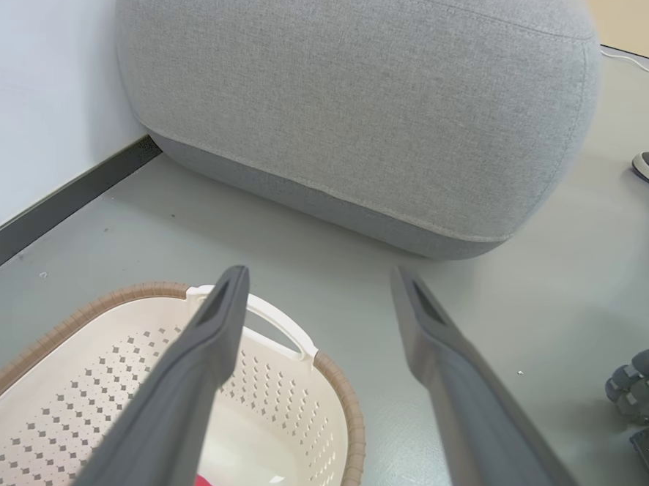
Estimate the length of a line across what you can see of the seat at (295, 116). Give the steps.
Actual span ≈ 54.0 cm
Edges: (135, 116), (592, 116)
Span in the image = 592 − 135 = 457 px
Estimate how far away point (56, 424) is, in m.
0.260
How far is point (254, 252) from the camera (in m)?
0.513
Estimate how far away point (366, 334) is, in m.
0.435
